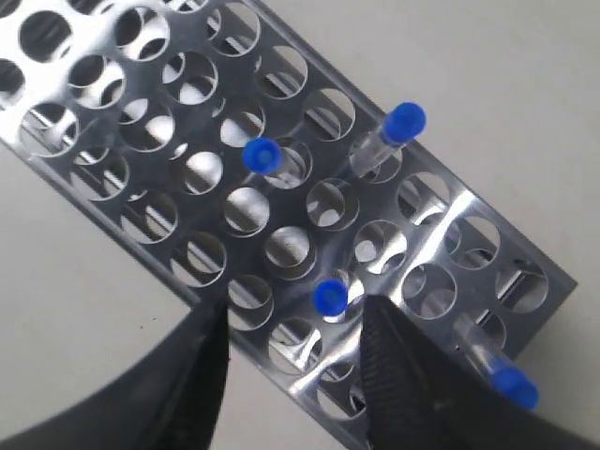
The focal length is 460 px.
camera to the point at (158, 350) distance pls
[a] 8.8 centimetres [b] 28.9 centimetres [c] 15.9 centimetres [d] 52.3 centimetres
a
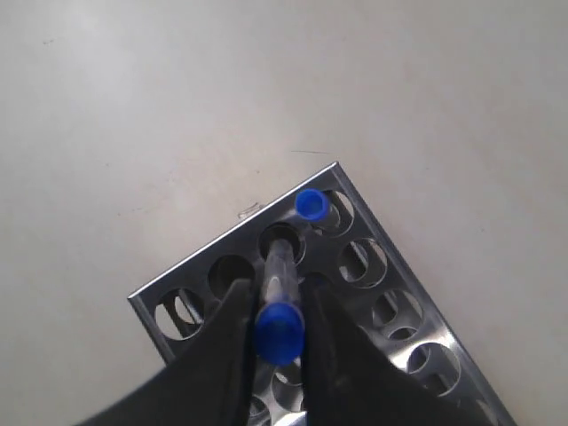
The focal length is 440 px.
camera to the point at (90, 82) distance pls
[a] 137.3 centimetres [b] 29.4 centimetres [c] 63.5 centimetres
b
